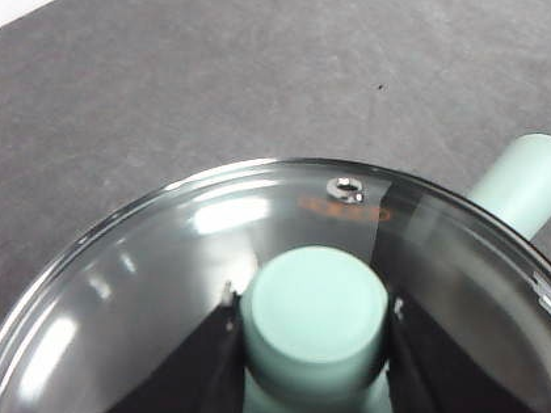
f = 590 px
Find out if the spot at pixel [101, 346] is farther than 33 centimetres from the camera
No.
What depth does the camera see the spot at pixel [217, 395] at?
9.7 centimetres.
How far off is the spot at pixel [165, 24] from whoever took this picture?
50.3 centimetres.
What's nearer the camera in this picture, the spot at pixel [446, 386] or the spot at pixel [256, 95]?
The spot at pixel [446, 386].
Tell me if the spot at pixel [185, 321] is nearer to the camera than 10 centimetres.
No.
